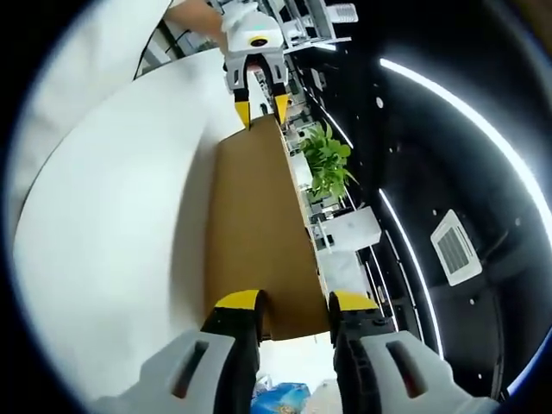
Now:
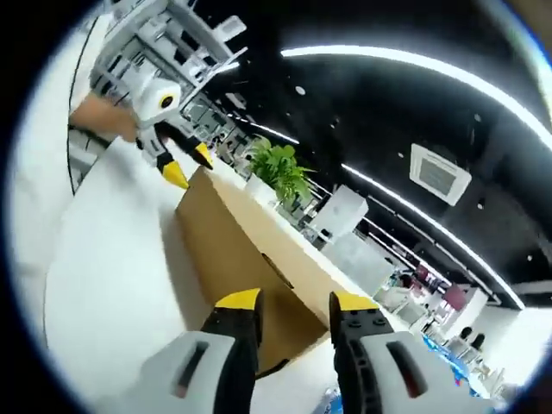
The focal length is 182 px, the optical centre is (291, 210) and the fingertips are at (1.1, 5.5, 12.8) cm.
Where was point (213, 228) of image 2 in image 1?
[251, 178]
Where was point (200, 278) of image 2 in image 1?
[208, 230]
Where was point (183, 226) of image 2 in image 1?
[218, 162]
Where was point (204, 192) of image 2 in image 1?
[266, 140]
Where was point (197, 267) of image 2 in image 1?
[211, 216]
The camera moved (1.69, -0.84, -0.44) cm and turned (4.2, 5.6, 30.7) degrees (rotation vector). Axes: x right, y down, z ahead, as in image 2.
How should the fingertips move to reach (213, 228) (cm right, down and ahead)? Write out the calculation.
Same point in image 1: (251, 178)
Lens distortion: too large to triangulate
Estimated depth: about 19.3 cm
Right of the camera: about -8.9 cm
Down from the camera: about 2.1 cm
From the fingertips = (right, down, depth) - fingertips = (-8.9, 2.1, 19.3) - (1.1, 5.5, 12.8) = (-10.0, -3.4, 6.5) cm
Between the fingers? no
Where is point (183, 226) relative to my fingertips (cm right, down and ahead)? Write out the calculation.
Same point in image 1: (218, 162)
Lens distortion: too large to triangulate
Estimated depth: about 25.0 cm
Right of the camera: about -17.1 cm
Down from the camera: about 2.5 cm
From the fingertips = (right, down, depth) - fingertips = (-17.1, 2.5, 25.0) - (1.1, 5.5, 12.8) = (-18.2, -3.0, 12.2) cm
Between the fingers? no
